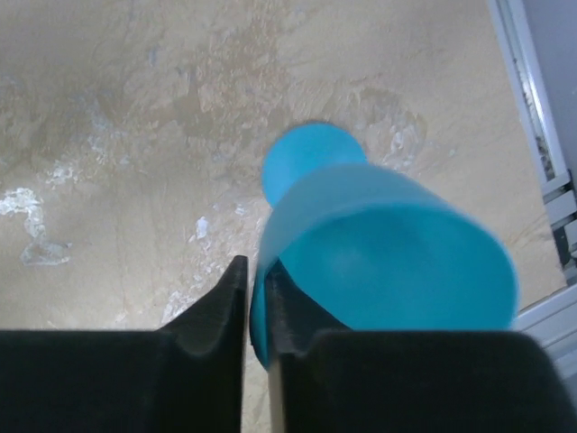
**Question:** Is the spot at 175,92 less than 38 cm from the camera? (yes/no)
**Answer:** yes

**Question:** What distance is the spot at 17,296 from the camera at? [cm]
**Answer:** 26.5 cm

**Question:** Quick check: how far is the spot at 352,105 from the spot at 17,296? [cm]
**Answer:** 27.4 cm

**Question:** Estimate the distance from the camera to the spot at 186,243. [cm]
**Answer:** 28.0 cm

